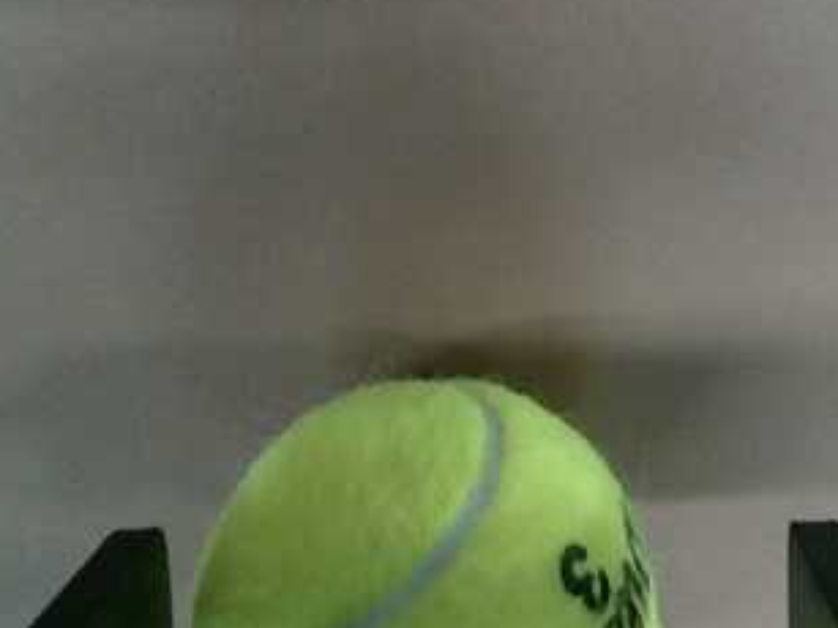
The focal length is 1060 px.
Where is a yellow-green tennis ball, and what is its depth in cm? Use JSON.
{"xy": [424, 612], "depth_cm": 13.1}
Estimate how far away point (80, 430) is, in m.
0.183
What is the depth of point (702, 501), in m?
0.189
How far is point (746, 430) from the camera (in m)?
0.183
